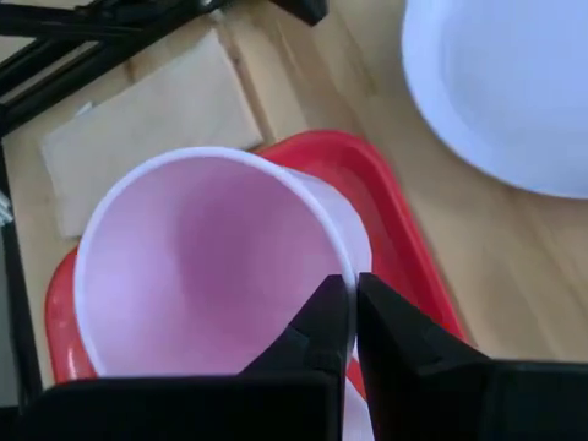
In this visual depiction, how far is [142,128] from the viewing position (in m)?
0.403

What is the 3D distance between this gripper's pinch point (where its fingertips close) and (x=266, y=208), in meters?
0.060

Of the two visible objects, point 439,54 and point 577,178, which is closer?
point 577,178

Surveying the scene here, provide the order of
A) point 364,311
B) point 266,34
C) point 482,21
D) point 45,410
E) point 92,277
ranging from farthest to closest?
point 266,34
point 482,21
point 92,277
point 364,311
point 45,410

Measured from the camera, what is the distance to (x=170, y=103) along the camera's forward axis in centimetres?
39.7

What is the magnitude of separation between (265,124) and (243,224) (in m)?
0.226

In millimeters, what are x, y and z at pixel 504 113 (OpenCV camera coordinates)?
(161, -82, 296)

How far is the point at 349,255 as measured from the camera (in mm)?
101

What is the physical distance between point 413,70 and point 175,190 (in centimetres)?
23.7

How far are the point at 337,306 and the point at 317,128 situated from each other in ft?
0.936

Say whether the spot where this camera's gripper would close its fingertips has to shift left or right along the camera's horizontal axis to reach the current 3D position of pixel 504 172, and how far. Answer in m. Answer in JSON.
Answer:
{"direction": "right", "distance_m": 0.129}

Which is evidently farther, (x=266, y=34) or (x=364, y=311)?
(x=266, y=34)

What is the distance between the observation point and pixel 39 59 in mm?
464

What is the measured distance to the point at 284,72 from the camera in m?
0.370

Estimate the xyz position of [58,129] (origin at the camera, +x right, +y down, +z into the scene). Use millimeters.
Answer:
(-252, -98, 434)

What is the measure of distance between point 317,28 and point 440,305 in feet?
0.874

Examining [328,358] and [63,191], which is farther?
[63,191]

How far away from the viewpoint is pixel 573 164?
0.886 ft

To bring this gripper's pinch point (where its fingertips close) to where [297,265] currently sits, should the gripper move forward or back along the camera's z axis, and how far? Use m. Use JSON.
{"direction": "forward", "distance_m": 0.060}

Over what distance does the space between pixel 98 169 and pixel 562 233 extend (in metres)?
0.415

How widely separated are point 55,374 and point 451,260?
0.369 meters

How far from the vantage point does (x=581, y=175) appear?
0.854ft

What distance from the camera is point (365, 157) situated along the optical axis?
306 mm

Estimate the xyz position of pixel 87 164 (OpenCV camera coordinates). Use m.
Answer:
(-0.210, -0.057, 0.413)

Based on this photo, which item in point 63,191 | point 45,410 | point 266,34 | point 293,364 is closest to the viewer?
point 45,410

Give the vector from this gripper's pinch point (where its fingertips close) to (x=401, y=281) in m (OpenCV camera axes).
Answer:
(0.067, 0.027, 0.192)

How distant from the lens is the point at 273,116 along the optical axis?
14.40 inches
